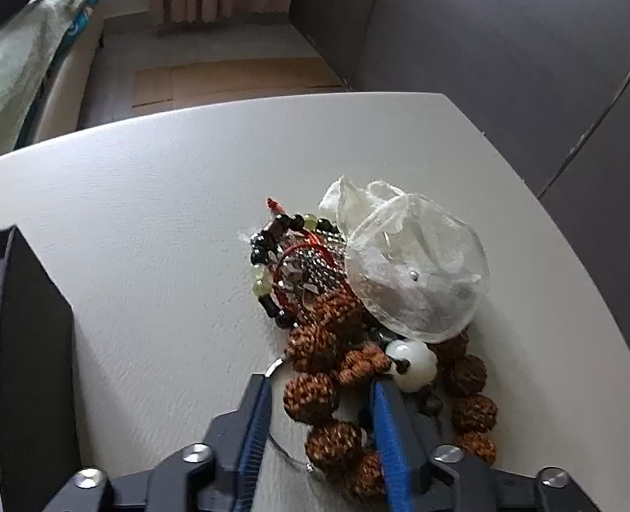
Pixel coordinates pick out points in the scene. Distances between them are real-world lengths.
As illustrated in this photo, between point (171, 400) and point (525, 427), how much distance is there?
15.7cm

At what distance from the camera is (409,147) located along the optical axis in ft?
0.78

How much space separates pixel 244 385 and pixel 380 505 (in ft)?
0.23

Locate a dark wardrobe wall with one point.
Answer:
(583, 25)

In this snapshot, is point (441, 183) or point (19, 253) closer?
point (19, 253)

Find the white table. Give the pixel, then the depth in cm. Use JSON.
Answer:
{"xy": [150, 245], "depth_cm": 16.1}

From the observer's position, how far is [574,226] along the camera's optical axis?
0.50m

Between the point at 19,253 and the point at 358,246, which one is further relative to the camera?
the point at 358,246

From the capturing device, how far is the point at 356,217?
0.540ft

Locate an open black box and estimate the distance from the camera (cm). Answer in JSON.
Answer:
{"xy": [37, 327], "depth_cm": 9.5}

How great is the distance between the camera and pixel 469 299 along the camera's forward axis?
127 mm

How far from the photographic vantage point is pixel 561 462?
0.13 m

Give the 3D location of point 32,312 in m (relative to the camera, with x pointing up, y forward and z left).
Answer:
(-0.016, 0.094, 0.094)

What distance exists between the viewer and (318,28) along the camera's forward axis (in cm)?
121.5

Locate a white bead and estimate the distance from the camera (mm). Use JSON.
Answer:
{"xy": [416, 362], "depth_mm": 118}

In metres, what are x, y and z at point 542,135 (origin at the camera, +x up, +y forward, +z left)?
(0.221, 0.527, -0.395)

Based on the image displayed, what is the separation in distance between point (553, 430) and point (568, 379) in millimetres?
32

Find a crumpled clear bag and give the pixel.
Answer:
(410, 268)

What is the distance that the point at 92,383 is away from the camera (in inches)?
4.70

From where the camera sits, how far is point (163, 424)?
0.12m

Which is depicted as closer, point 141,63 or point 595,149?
point 595,149

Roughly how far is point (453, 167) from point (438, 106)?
81 mm
